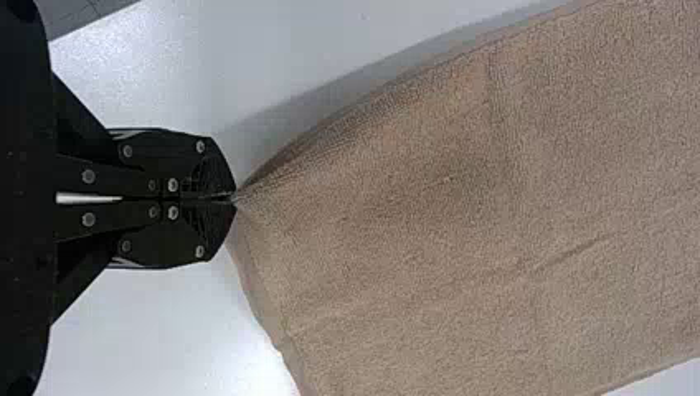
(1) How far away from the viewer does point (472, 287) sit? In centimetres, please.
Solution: 29.4
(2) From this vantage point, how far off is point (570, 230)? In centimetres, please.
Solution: 29.0
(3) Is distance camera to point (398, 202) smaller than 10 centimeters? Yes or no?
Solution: no
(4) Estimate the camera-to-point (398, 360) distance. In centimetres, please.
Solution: 30.5
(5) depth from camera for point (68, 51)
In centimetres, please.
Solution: 22.4
